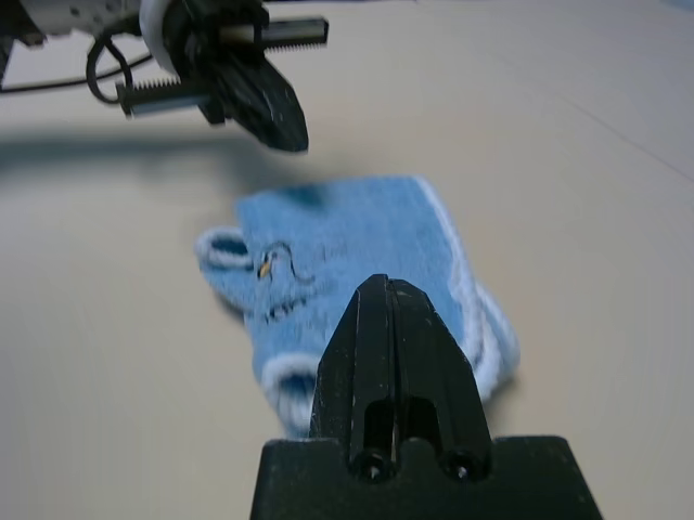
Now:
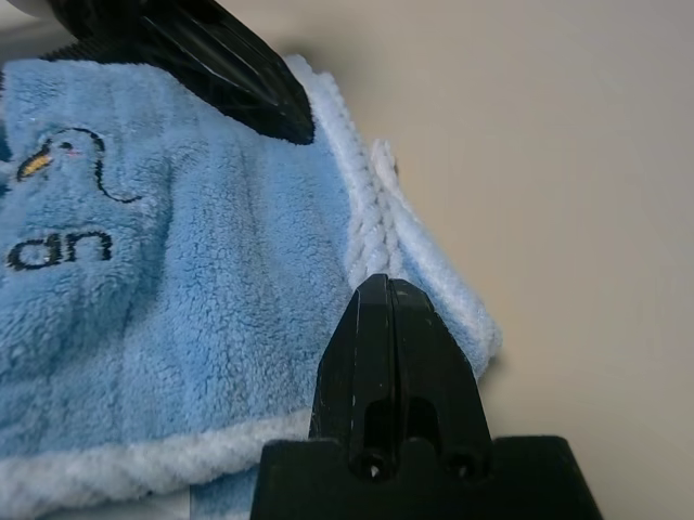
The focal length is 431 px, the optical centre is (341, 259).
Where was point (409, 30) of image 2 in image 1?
[479, 186]
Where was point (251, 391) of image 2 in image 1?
hidden
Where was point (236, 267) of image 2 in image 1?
hidden
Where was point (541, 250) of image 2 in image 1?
[558, 338]
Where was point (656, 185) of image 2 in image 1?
[633, 310]
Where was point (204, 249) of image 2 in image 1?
hidden
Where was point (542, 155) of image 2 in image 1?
[562, 280]
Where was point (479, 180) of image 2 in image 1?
[522, 290]
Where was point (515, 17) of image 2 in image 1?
[550, 186]
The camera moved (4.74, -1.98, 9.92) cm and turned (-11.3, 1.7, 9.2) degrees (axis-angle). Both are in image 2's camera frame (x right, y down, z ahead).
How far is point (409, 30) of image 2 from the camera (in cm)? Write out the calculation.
In image 1: (479, 186)
Lens distortion: small
With the camera's turn undone = (479, 186) rotated by (11.3, -1.7, -9.2) degrees = (452, 74)
Shift in y = 74 − 30 = 44 px
Pixels from centre = 74 − 259 = -185 px
Depth = (focal length × move down − pixels from centre × move ahead) ÷ shift = (431 × (-1.98) − (-185) × 9.92) ÷ 44 = (-853.38 − (-1835.2)) ÷ 44 = 981.82 ÷ 44 = 22.3 cm
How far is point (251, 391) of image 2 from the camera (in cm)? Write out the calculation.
In image 1: hidden, so can't triangulate
Estimated depth ≈ 8.7 cm
